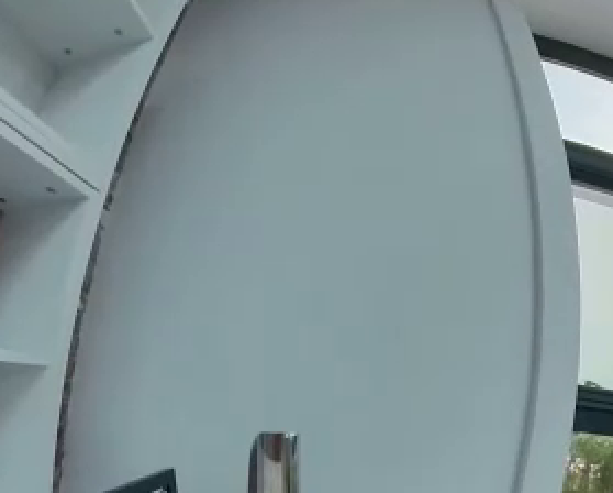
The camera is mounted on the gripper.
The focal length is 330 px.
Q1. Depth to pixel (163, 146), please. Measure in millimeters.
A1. 935mm

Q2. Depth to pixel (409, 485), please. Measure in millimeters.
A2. 516mm

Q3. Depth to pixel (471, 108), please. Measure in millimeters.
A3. 857mm

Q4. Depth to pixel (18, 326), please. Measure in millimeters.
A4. 376mm

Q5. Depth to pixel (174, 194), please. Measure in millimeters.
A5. 857mm

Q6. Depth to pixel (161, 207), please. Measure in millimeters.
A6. 847mm

